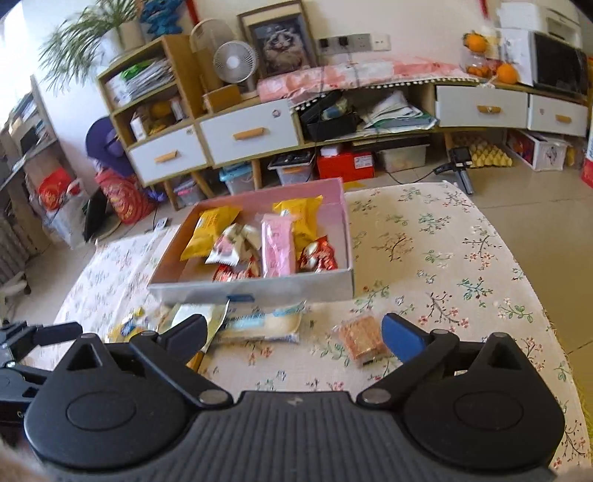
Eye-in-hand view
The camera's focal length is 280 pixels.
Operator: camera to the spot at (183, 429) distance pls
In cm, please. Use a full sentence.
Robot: The depth of the spot at (183, 429) is 4.4 centimetres.
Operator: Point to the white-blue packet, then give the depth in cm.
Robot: (259, 326), 26.6 centimetres
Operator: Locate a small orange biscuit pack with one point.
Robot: (361, 337)
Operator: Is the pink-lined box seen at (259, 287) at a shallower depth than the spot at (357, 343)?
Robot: No.
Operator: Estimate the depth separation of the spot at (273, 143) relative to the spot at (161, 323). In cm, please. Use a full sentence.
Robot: The extra depth of the spot at (273, 143) over the spot at (161, 323) is 72.6 centimetres.
